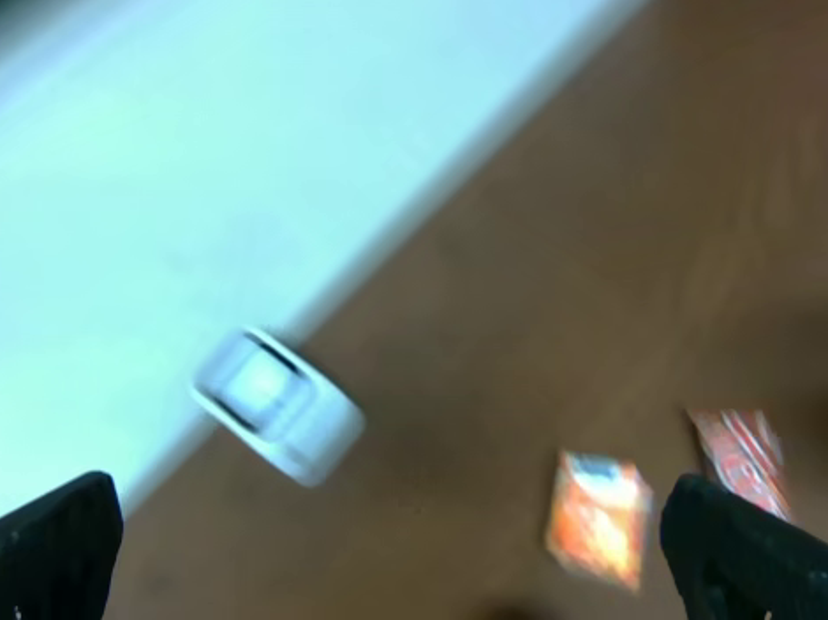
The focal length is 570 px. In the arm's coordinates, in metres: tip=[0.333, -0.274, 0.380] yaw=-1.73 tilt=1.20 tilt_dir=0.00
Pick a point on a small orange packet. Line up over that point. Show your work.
Small orange packet: pixel (603, 494)
Where the gripper would land: below the image
Gap right in the image ≈ 0.038 m
Gap up in the image ≈ 0.143 m
Image right, in the arm's axes = (cos(yaw), sin(yaw)) = (cos(-1.73), sin(-1.73)) = (-0.159, -0.987)
Image up, in the arm's axes = (-sin(yaw), cos(yaw)) = (0.987, -0.159)
Move = gap right × image right + gap up × image up = 0.038 × (-0.159, -0.987) + 0.143 × (0.987, -0.159) = (0.135, -0.060) m
Goal = tip + move = (0.333, -0.274) + (0.135, -0.060) = (0.468, -0.334) m
Length of the move = √(0.135² + (-0.060)²) = 0.148 m
Lined up to begin with (within 0.02 m)? 0.148 ≥ 0.02, so no
